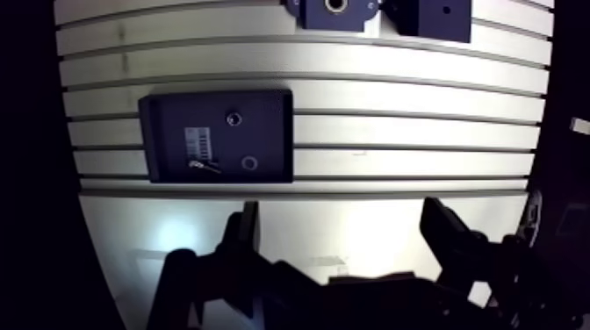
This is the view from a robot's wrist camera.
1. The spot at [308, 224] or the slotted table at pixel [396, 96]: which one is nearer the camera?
The slotted table at pixel [396, 96]
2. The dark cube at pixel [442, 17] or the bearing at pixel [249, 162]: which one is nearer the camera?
The dark cube
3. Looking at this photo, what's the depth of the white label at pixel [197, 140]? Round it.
About 0.47 meters
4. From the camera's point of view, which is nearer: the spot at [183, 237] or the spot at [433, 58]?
The spot at [433, 58]
